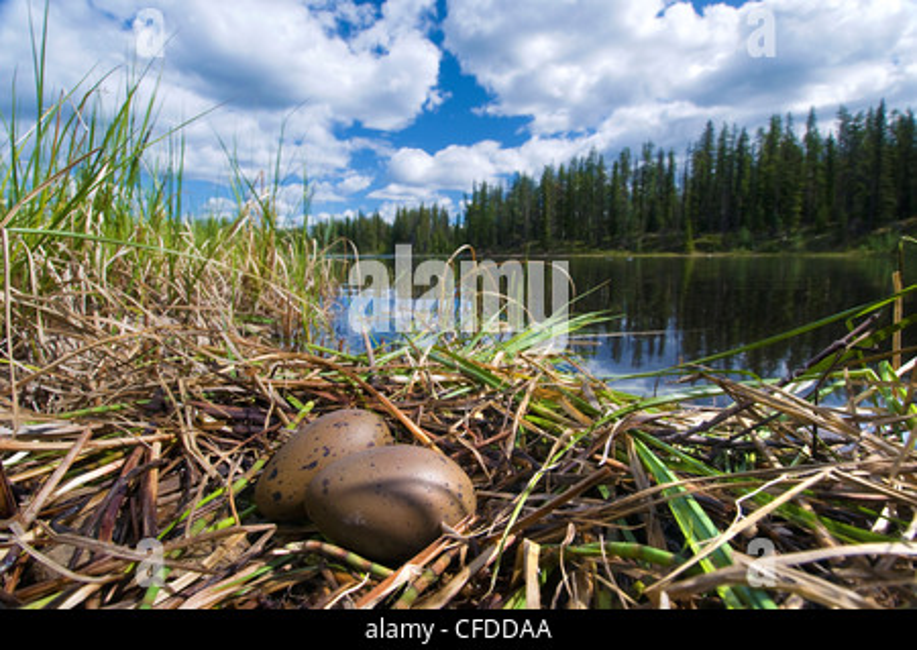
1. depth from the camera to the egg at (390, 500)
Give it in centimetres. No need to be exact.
26 centimetres.
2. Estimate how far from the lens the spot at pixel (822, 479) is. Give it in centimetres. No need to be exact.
26 centimetres.
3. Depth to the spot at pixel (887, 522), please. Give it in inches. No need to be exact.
10 inches.
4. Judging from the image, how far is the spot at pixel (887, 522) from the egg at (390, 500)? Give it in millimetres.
233 millimetres.
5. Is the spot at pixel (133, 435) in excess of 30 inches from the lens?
No.
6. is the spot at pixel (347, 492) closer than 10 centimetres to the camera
No.
